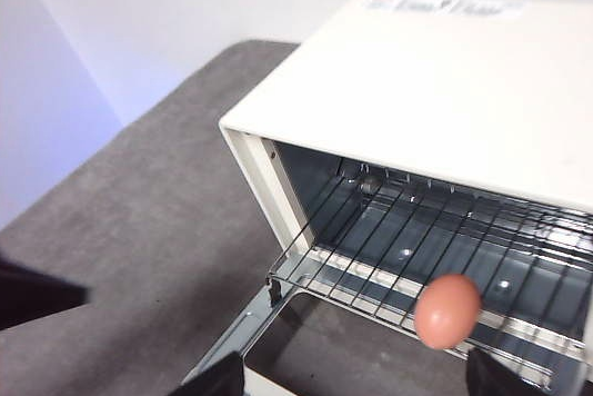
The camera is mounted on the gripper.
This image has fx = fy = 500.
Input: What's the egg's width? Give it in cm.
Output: 5.9 centimetres
